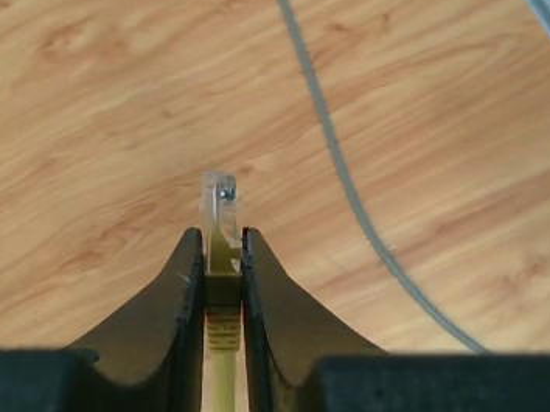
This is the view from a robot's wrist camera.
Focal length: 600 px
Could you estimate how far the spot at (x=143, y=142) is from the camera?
50.5 centimetres

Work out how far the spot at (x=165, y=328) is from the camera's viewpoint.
8.5 centimetres

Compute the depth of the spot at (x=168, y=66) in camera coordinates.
51.1 centimetres

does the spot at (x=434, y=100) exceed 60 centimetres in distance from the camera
No

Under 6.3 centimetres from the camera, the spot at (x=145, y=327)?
No

